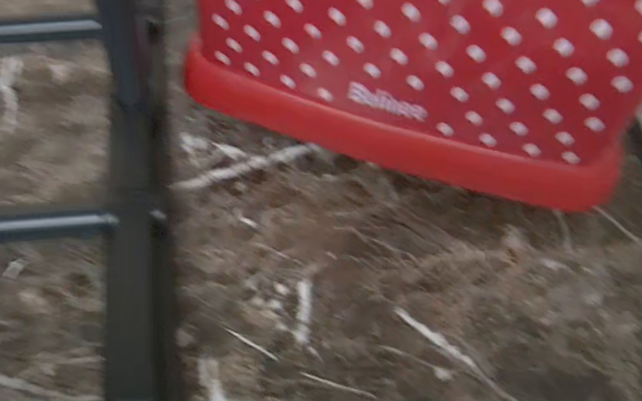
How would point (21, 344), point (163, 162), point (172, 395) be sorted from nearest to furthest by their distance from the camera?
1. point (172, 395)
2. point (21, 344)
3. point (163, 162)

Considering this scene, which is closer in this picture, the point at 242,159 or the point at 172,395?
the point at 172,395

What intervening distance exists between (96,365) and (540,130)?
26.8 cm

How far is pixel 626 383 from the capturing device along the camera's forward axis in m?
0.315

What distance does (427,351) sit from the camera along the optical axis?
31.0 centimetres

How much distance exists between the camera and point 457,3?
293 millimetres

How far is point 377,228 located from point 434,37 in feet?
0.344

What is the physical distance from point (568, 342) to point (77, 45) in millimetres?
382

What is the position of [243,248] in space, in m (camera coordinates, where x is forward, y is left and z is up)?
(0.332, 0.049, -0.028)

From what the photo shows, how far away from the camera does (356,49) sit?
322mm

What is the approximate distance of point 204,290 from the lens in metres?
0.312

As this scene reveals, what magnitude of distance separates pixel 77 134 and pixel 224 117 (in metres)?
0.101

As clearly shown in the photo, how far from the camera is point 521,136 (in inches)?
13.20

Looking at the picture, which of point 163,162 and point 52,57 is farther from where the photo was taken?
point 52,57

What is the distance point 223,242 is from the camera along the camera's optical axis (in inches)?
13.12

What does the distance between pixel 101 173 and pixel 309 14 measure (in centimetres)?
15.7

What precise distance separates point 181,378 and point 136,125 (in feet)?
0.479

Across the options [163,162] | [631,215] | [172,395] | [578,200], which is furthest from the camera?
[631,215]

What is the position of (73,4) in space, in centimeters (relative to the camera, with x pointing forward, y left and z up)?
(44.6, 20.0, 14.4)

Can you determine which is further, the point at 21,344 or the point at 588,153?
the point at 588,153

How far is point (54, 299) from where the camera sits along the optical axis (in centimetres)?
29.5

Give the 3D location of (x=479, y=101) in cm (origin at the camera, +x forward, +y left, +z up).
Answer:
(32.6, -8.1, 4.6)

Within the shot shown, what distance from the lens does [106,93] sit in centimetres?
39.4
